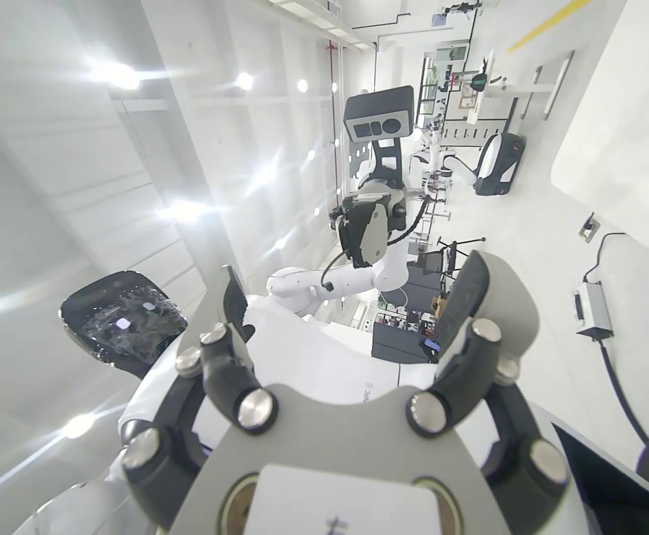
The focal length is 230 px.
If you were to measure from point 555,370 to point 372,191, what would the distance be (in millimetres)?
2015

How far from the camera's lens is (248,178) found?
438.5 cm

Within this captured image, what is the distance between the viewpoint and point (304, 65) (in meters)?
5.370

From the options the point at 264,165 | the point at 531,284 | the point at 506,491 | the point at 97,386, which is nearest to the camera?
the point at 506,491

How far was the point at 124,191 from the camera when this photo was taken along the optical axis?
258.5 centimetres

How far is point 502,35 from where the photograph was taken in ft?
11.890

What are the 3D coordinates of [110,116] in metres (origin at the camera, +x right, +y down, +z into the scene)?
(-2.361, -1.350, 2.278)

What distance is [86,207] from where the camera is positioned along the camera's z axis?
226.9 cm

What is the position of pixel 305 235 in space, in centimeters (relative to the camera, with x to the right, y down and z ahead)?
(-114.5, -44.6, 673.6)

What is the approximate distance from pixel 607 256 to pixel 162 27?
4.641 metres

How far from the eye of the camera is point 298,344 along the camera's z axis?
0.391m

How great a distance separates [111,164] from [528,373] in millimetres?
4417

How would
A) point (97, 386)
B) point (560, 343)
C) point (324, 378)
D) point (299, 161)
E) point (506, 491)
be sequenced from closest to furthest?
point (506, 491), point (324, 378), point (560, 343), point (97, 386), point (299, 161)

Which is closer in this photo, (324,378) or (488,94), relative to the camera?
(324,378)

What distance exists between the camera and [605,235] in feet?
4.064

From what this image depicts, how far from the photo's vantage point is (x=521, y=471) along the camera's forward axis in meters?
0.062

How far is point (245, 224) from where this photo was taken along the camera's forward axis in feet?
14.995

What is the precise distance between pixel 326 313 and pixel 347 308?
0.687 metres

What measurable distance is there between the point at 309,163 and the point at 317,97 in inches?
67.16

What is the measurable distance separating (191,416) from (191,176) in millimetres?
4128

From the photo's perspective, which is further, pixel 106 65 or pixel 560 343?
pixel 106 65

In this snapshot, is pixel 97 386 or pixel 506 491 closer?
pixel 506 491

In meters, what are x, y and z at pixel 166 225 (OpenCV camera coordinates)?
(-2.499, -0.347, 3.164)
